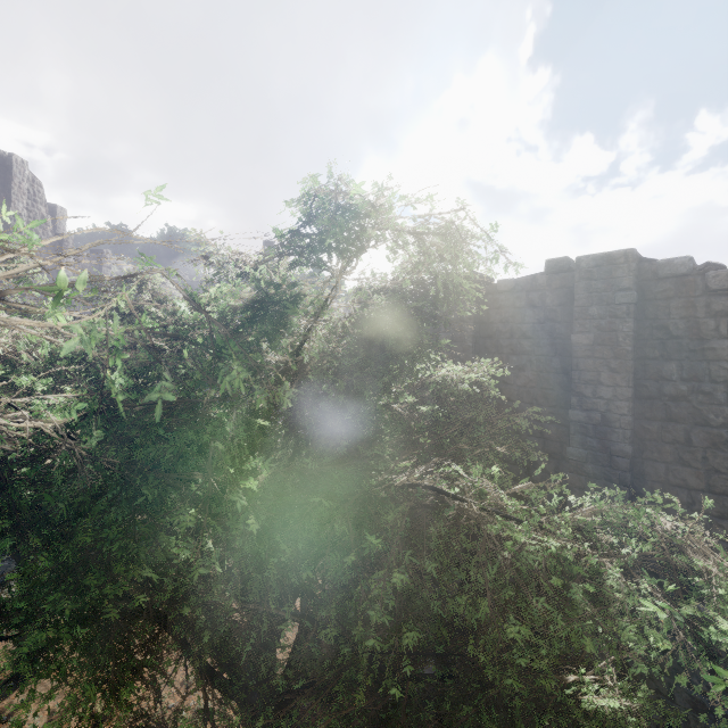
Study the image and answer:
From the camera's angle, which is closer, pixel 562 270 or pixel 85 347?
pixel 85 347

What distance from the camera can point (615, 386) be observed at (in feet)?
29.0

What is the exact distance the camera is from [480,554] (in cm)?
266

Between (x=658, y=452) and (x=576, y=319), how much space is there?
11.9 ft

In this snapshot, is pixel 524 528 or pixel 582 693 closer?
pixel 524 528

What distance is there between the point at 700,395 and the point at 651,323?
187cm

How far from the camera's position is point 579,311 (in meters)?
9.49

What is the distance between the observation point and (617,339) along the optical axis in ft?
29.0

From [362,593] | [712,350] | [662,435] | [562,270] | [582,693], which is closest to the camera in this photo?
[362,593]

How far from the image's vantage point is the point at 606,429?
8922 millimetres

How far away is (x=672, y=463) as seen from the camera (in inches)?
326

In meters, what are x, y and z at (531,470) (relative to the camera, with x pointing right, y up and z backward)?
(4.89, -3.10, -10.61)

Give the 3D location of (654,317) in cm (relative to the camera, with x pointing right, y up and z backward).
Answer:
(691, 109, -865)

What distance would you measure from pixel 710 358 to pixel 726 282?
1639mm

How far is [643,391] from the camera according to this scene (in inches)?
344

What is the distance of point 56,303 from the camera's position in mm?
1459

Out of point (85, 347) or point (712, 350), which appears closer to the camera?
point (85, 347)

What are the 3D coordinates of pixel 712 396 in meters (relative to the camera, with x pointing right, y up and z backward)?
(7.52, -0.70, -7.86)

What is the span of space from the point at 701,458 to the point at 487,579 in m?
8.47

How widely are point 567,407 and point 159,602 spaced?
992 centimetres

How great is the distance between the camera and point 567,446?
32.6 feet

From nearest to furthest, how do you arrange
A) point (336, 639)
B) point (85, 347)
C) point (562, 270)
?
point (85, 347)
point (336, 639)
point (562, 270)

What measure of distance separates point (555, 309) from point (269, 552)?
32.9 ft
